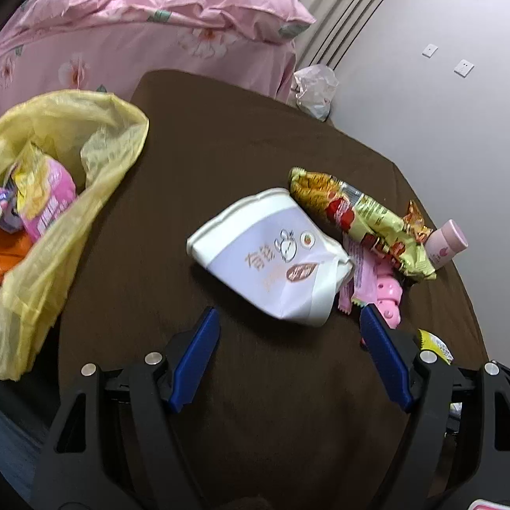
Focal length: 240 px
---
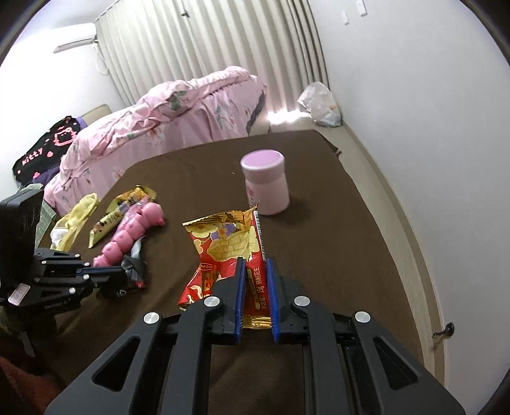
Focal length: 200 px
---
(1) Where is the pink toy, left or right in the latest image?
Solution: Left
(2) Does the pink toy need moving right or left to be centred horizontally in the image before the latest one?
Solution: Left
